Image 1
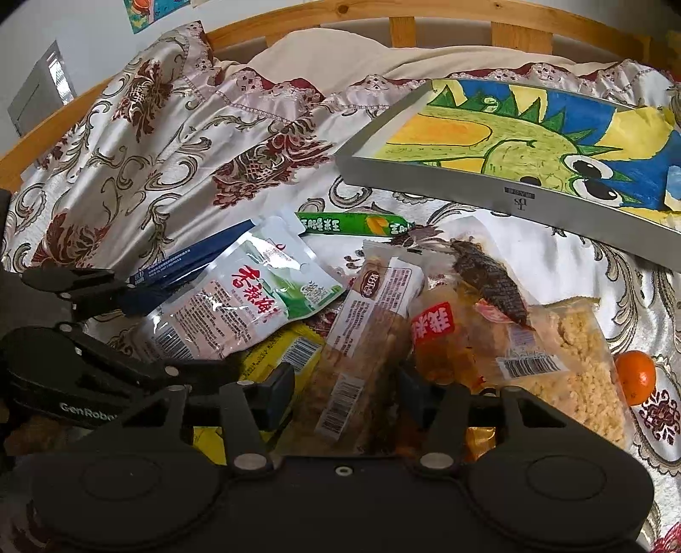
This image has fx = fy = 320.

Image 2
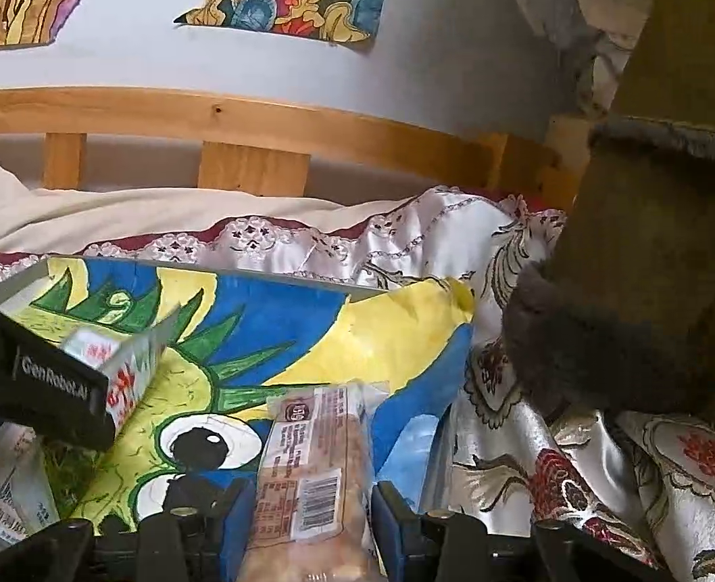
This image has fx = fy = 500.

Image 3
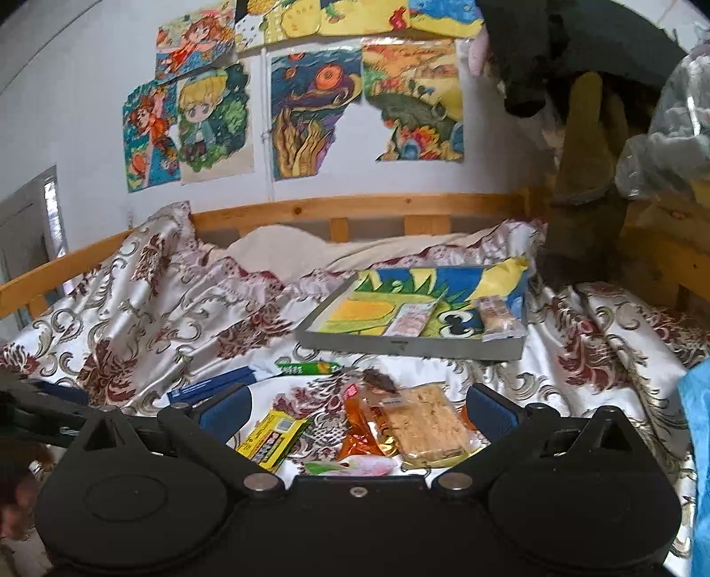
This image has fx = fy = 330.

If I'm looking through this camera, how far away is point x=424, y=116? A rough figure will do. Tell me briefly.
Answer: I'd say 30 inches.
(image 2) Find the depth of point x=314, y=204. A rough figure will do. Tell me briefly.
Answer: 20 inches from the camera.
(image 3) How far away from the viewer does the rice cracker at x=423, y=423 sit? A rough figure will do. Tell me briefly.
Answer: Roughly 13 inches from the viewpoint.
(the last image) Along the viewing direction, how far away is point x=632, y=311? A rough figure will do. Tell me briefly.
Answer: 12 inches from the camera.
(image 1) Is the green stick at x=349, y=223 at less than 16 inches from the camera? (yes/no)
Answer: Yes.
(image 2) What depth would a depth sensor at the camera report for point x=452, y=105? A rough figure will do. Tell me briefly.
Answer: 24 inches, roughly.
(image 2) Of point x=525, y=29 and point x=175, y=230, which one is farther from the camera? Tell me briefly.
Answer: Farther: point x=525, y=29
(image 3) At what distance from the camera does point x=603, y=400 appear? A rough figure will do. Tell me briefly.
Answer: Close to 12 inches.
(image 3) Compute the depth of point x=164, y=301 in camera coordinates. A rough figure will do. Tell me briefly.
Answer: Somewhere near 25 inches.
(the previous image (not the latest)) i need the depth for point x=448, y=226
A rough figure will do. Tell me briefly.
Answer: It's roughly 16 inches from the lens.
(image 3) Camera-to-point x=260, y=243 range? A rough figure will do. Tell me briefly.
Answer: It's about 31 inches away.
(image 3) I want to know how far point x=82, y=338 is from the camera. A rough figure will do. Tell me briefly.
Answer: 16 inches or so.
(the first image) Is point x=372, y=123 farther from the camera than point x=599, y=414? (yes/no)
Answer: Yes.
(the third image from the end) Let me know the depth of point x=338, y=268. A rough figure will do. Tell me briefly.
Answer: It's about 9 inches away.
